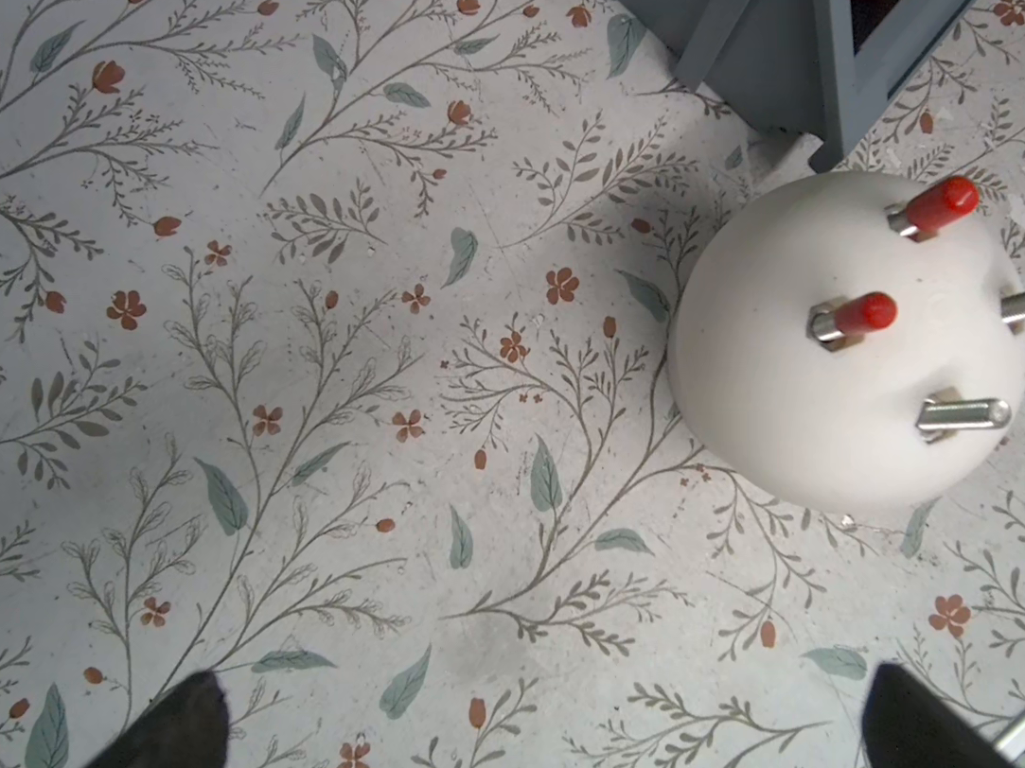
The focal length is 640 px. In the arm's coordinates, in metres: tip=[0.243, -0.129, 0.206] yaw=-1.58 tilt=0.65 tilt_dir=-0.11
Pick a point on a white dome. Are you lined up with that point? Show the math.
White dome: pixel (851, 345)
Going straight down, the gripper lands at: (502, 543)
Offset right in the picture: about 0.100 m
Offset up in the picture: about 0.065 m
Picture right, in the arm's axes = (cos(yaw), sin(yaw)) = (cos(-1.58), sin(-1.58)) = (-0.009, -1.000)
Picture up, in the arm's axes = (-sin(yaw), cos(yaw)) = (1.000, -0.009)
Move = offset right * picture right + offset up * picture up = 0.100 * (-0.009, -1.000) + 0.065 * (1.000, -0.009) = (0.064, -0.101) m
Target = tip + move = (0.243, -0.129) + (0.064, -0.101) = (0.307, -0.230) m
Length of the move = sqrt(0.064^2 + (-0.101)^2) = 0.120 m
Lined up (within 0.02 m)? 0.120 >= 0.02, so no
